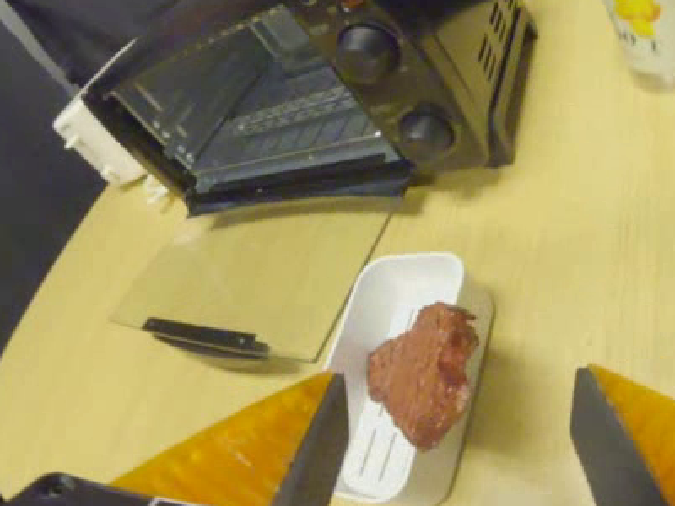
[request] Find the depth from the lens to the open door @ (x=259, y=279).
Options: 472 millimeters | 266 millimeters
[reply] 472 millimeters
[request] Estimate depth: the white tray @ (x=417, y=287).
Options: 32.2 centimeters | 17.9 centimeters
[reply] 32.2 centimeters
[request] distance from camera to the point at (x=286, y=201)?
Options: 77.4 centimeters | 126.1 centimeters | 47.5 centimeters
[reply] 47.5 centimeters
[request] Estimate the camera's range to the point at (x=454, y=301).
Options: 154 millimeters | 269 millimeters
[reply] 269 millimeters
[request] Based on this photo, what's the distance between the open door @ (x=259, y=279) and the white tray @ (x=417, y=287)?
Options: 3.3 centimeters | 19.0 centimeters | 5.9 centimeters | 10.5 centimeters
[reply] 19.0 centimeters
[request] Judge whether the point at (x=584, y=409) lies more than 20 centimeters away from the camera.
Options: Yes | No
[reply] No
